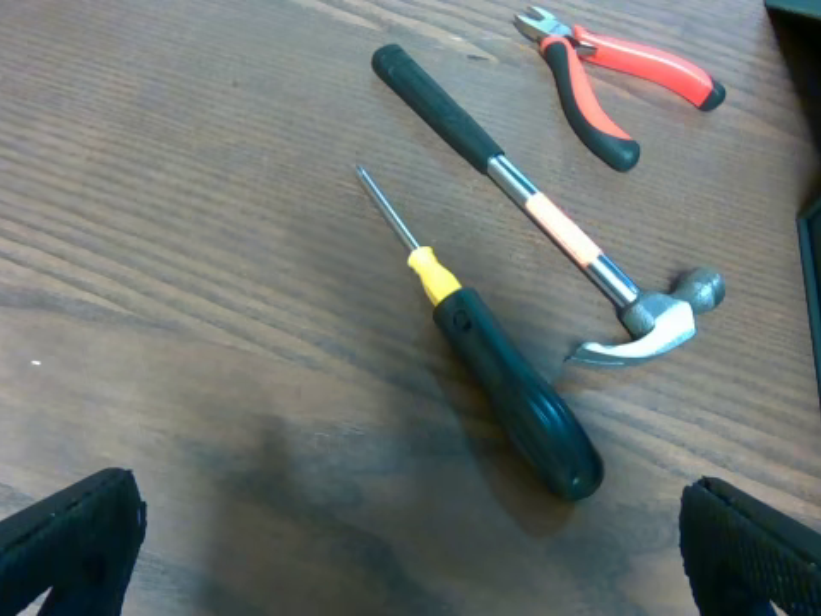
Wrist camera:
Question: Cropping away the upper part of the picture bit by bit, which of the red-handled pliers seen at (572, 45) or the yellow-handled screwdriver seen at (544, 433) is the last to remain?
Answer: The yellow-handled screwdriver.

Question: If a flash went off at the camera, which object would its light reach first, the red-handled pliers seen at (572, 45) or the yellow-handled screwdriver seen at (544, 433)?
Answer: The yellow-handled screwdriver.

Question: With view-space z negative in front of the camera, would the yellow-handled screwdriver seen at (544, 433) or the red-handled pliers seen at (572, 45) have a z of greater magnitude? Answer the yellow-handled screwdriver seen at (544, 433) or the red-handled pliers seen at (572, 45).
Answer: The red-handled pliers.

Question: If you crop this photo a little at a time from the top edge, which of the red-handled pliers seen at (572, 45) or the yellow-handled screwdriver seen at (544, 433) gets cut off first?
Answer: The red-handled pliers.

